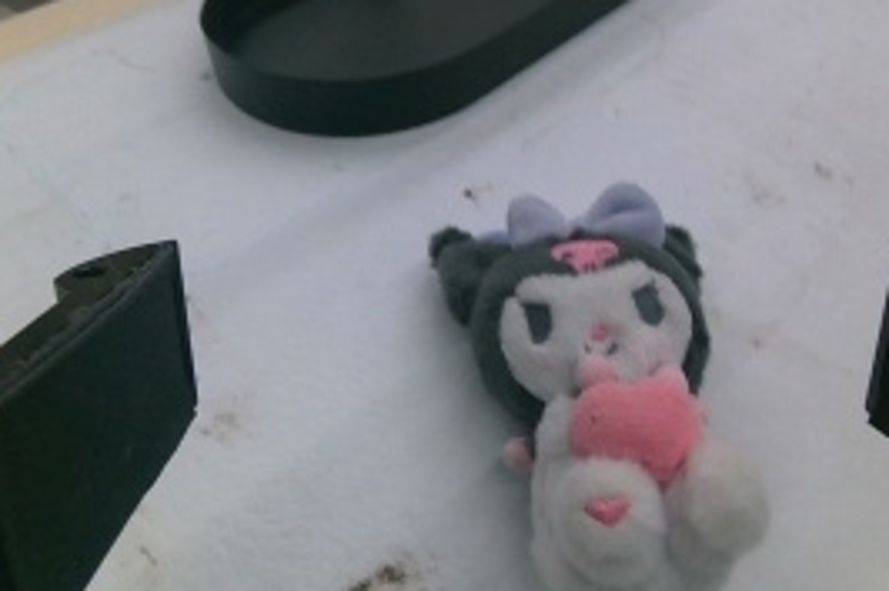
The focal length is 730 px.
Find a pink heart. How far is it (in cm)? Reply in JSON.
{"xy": [636, 422], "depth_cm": 15.8}
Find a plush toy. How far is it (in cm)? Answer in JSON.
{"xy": [569, 292], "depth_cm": 18.9}
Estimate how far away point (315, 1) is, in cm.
40.1
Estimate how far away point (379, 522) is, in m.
0.200
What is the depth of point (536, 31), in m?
0.341
